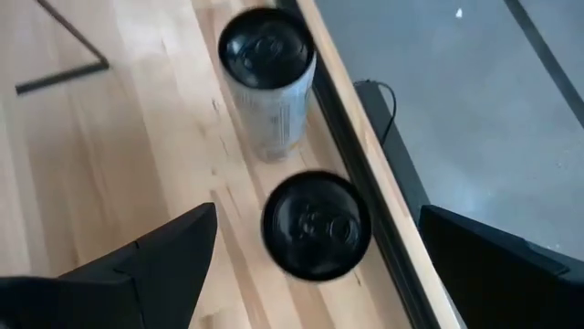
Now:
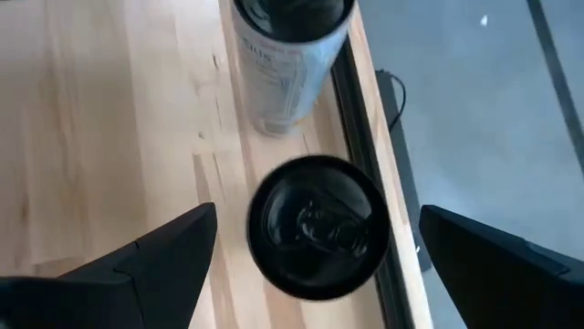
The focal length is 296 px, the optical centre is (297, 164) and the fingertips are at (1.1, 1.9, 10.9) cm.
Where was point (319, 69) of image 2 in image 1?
[299, 102]
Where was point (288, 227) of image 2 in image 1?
[294, 229]
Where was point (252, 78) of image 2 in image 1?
[247, 119]
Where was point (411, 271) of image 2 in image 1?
[419, 257]
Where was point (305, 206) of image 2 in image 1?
[303, 211]
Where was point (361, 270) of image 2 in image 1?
[356, 253]
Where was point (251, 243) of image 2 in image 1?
[268, 247]
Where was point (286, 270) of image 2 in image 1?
[298, 262]
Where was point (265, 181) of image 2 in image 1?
[270, 198]
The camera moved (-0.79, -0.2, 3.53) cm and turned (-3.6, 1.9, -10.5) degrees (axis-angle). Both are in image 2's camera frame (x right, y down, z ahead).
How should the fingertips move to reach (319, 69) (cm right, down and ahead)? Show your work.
Match in image 1: (299, 102)
Lens distortion: small
Without the rotation = (299, 102) rotated by (3.6, -1.9, 10.5) degrees = (302, 83)
Shift in x = 302 - 319 = -17 px
Pixels from centre = 302 - 297 = 5 px
Depth = (focal length * move right - pixels from centre * move ahead) / shift = (296 * (-0.79) - 5 * 3.53) / (-17) = (-233.84 - 17.65) / (-17) = -251.49 / (-17) = 14.8 cm
Right of the camera = (x - centre x) * depth / focal length = (319 - 297) * 14.8 / 296 = 1.1 cm
Down from the camera = (y - centre y) * depth / focal length = (69 - 164) * 14.8 / 296 = -4.8 cm
From the fingertips = (right, down, depth) - fingertips = (1.1, -4.8, 14.8) - (1.1, 1.9, 10.9) = (0.0, -6.7, 3.9) cm
Would closing now pinch that exact spot? no
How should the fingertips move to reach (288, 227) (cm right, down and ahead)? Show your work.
Match in image 1: (294, 229)
Lens distortion: small
Without the rotation = (294, 229) rotated by (3.6, -1.9, 10.5) degrees = (274, 207)
Shift in y = 207 - 227 = -20 px
Pixels from centre = 207 - 164 = 43 px
Depth = (focal length * move down - pixels from centre * move ahead) / shift = (296 * (-0.2) - 43 * 3.53) / (-20) = (-59.2 - 151.79) / (-20) = -210.99 / (-20) = 10.5 cm
Right of the camera = (x - centre x) * depth / focal length = (288 - 297) * 10.5 / 296 = -0.3 cm
Down from the camera = (y - centre y) * depth / focal length = (227 - 164) * 10.5 / 296 = 2.2 cm
From the fingertips = (right, down, depth) - fingertips = (-0.3, 2.2, 10.5) - (1.1, 1.9, 10.9) = (-1.4, 0.3, -0.4) cm
Would closing now pinch that exact spot? yes
